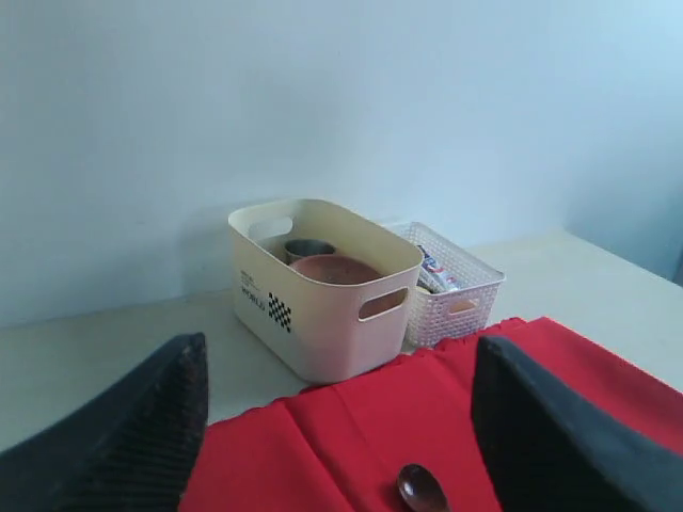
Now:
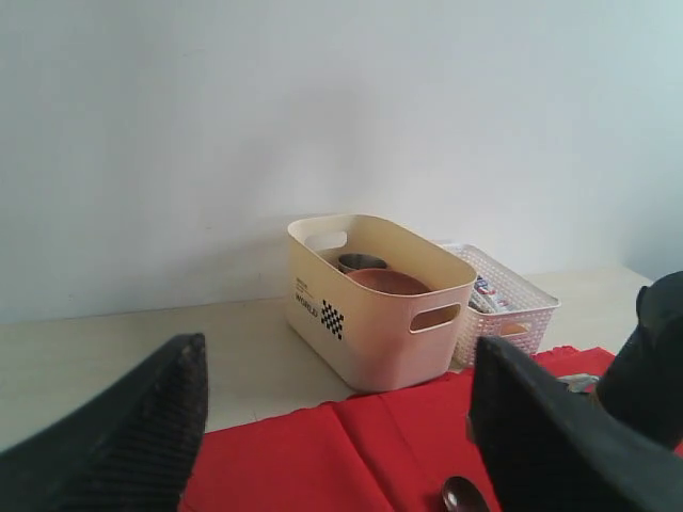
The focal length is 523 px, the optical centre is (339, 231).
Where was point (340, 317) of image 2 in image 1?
[288, 310]
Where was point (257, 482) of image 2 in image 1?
[208, 491]
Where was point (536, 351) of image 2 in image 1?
[484, 325]
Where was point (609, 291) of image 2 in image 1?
[553, 258]
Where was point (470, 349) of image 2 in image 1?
[420, 329]
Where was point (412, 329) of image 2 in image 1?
[360, 317]
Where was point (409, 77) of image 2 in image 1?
[346, 54]
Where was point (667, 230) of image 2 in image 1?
[605, 194]
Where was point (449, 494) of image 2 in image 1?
[405, 484]
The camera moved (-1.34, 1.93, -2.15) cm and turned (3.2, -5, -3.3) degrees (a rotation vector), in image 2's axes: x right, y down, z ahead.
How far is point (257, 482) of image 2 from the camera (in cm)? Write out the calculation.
In image 1: (208, 491)
Lens distortion: small
With the camera's turn undone = (208, 491) rotated by (-3.2, 5, 3.3) degrees = (237, 516)
Disparity in y = 516 − 482 = 34 px
Pixels from centre = 516 − 231 = 285 px
Depth = (focal length × move down − pixels from centre × move ahead) ÷ disparity = (523 × 1.93 − 285 × (-2.15)) ÷ 34 = (1009.39 − (-612.75)) ÷ 34 = 1622.14 ÷ 34 = 47.7 cm
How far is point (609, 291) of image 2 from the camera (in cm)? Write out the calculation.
In image 1: (553, 258)
Lens distortion: small
With the camera's turn undone = (553, 258) rotated by (-3.2, 5, 3.3) degrees = (607, 303)
Disparity in y = 303 − 291 = 12 px
Pixels from centre = 303 − 231 = 72 px
Depth = (focal length × move down − pixels from centre × move ahead) ÷ disparity = (523 × 1.93 − 72 × (-2.15)) ÷ 12 = (1009.39 − (-154.8)) ÷ 12 = 1164.19 ÷ 12 = 97.0 cm
